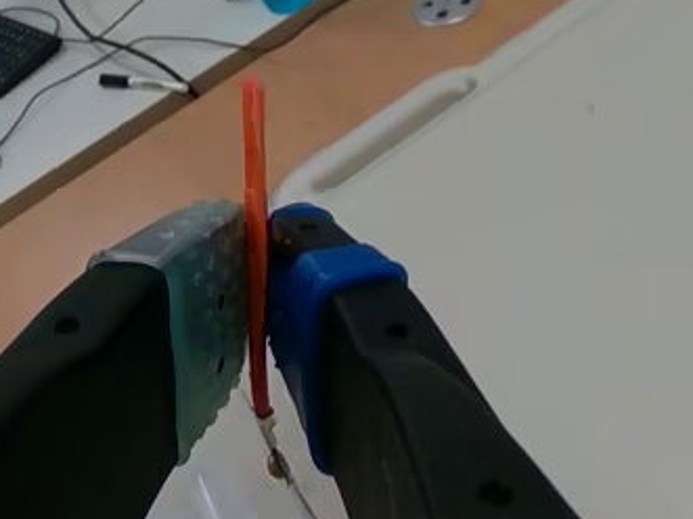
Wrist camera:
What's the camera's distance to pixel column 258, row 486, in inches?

About 12.1 inches

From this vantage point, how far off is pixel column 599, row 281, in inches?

About 12.7 inches

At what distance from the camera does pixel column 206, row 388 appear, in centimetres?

About 11.4 centimetres

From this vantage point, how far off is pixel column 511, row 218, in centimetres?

About 35.4 centimetres

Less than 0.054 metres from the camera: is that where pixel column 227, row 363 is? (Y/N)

N

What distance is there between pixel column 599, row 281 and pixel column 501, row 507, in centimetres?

About 27.2 centimetres

